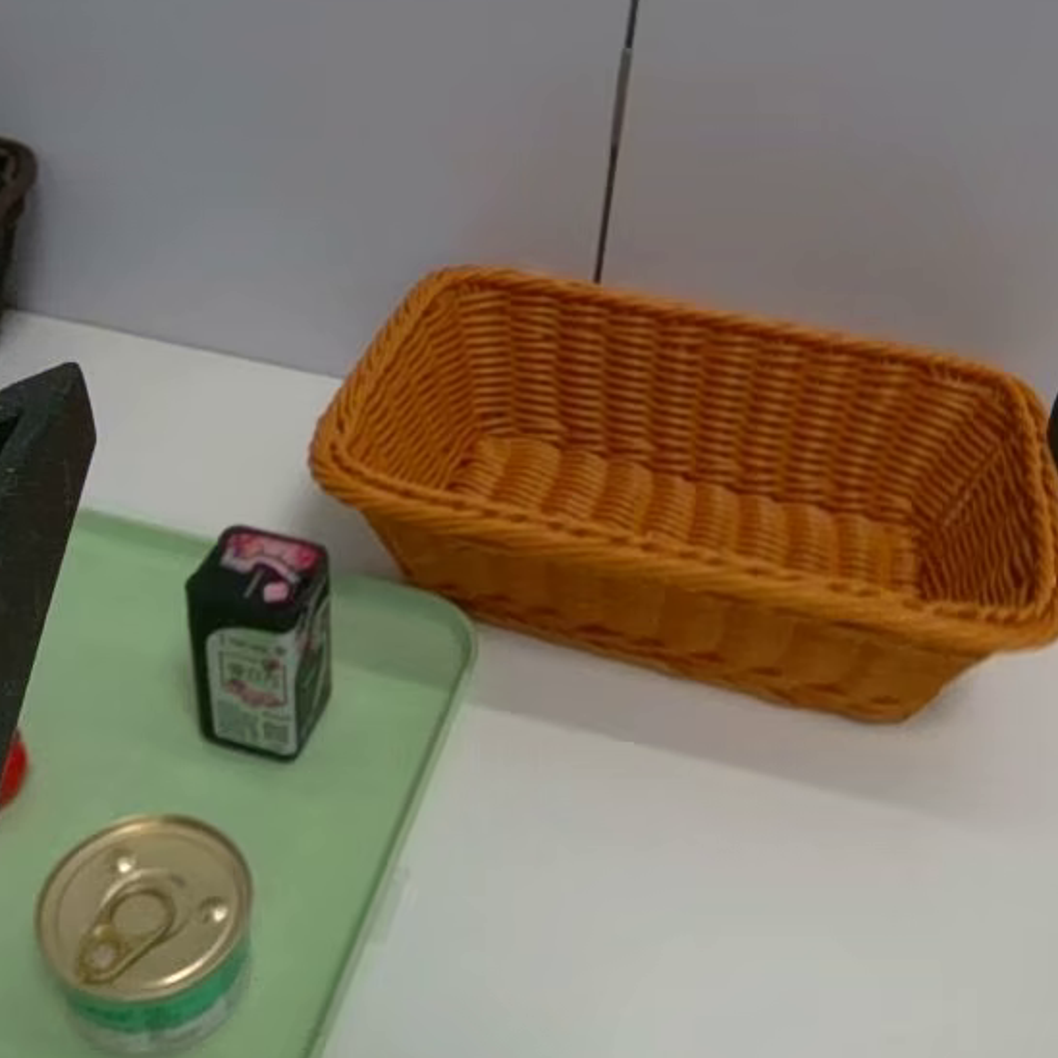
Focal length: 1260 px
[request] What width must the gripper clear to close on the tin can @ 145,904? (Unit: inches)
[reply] 2.5 in.
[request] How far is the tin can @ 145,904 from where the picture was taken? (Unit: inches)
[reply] 15.2 in.
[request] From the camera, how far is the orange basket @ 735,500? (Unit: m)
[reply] 0.612 m.
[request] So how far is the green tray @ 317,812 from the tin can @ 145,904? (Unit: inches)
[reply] 3.4 in.
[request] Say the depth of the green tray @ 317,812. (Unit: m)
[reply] 0.459 m.
